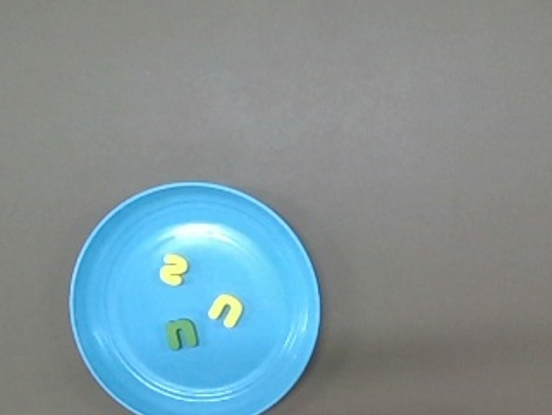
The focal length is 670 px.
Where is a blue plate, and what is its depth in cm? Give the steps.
Location: (198, 360)
Edges: (71, 306), (318, 306)
Size in pixels = 318 − 71 = 247 px
Real size ≈ 19.6 cm
Depth = focal length × real size ÷ size in pixels = 670 × 19.6 ÷ 247 = 53.2 cm
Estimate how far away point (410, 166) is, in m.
0.537
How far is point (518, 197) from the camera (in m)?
0.541
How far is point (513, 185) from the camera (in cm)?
54.0
